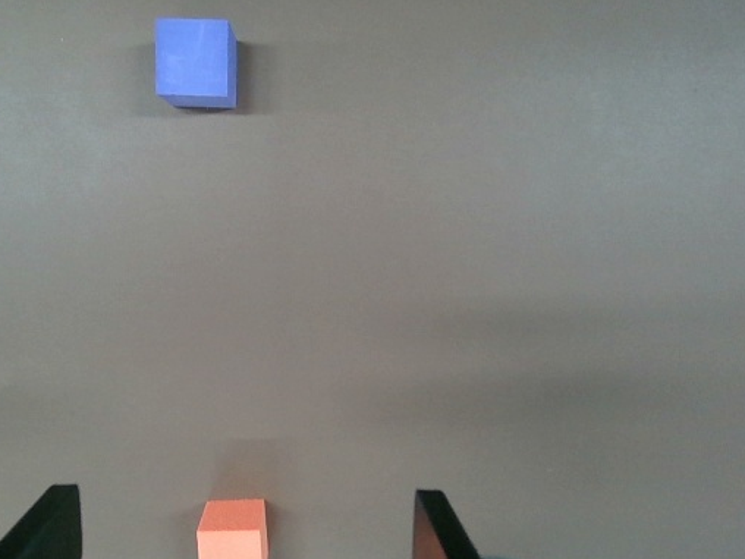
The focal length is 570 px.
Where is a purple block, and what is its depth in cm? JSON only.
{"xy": [195, 62], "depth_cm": 45.6}
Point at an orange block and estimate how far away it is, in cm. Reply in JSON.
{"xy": [233, 543], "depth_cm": 53.3}
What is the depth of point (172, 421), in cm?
57.2
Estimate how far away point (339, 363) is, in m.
0.56
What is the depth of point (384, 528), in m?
0.59
